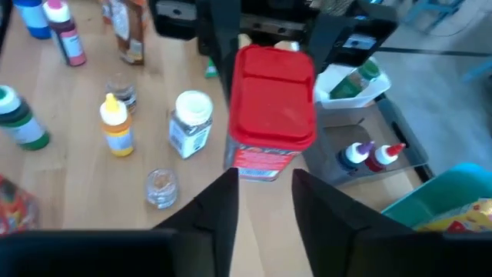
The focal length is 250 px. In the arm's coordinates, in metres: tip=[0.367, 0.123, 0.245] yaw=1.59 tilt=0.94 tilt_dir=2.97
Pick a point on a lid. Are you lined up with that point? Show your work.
Lid: at (272, 119)
Where the gripper would land if lowered vertically: (201, 253)
Offset right in the image ≈ 0.005 m
Offset up in the image ≈ 0.036 m
Image right, in the arm's axes = (cos(yaw), sin(yaw)) = (cos(1.59), sin(1.59)) = (-0.019, 1.000)
Image up, in the arm's axes = (-sin(yaw), cos(yaw)) = (-1.000, -0.019)
Move = offset right × image right + offset up × image up = 0.005 × (-0.019, 1.000) + 0.036 × (-1.000, -0.019) = (-0.036, 0.004) m
Goal = tip + move = (0.367, 0.123) + (-0.036, 0.004) = (0.331, 0.127) m
Length of the move = √((-0.036)² + 0.004²) = 0.036 m
Lined up (within 0.02 m)? 0.036 ≥ 0.02, so no
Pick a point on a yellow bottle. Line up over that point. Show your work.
Yellow bottle: at (115, 115)
Where the gripper would land if lowered vertically: (201, 253)
Offset right in the image ≈ -0.122 m
Offset up in the image ≈ 0.128 m
Image right, in the arm's axes = (cos(yaw), sin(yaw)) = (cos(1.59), sin(1.59)) = (-0.019, 1.000)
Image up, in the arm's axes = (-sin(yaw), cos(yaw)) = (-1.000, -0.019)
Move = offset right × image right + offset up × image up = -0.122 × (-0.019, 1.000) + 0.128 × (-1.000, -0.019) = (-0.126, -0.124) m
Goal = tip + move = (0.367, 0.123) + (-0.126, -0.124) = (0.241, -0.001) m
Length of the move = √((-0.126)² + (-0.124)²) = 0.177 m
Lined up already (within 0.02 m)? 0.177 ≥ 0.02, so no
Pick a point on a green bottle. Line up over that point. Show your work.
Green bottle: at (354, 83)
Where the gripper would land if lowered vertically: (201, 253)
Offset right in the image ≈ 0.258 m
Offset up in the image ≈ 0.300 m
Image right, in the arm's axes = (cos(yaw), sin(yaw)) = (cos(1.59), sin(1.59)) = (-0.019, 1.000)
Image up, in the arm's axes = (-sin(yaw), cos(yaw)) = (-1.000, -0.019)
Move = offset right × image right + offset up × image up = 0.258 × (-0.019, 1.000) + 0.300 × (-1.000, -0.019) = (-0.305, 0.252) m
Goal = tip + move = (0.367, 0.123) + (-0.305, 0.252) = (0.062, 0.375) m
Length of the move = √((-0.305)² + 0.252²) = 0.396 m
Lined up already (within 0.02 m)? 0.396 ≥ 0.02, so no
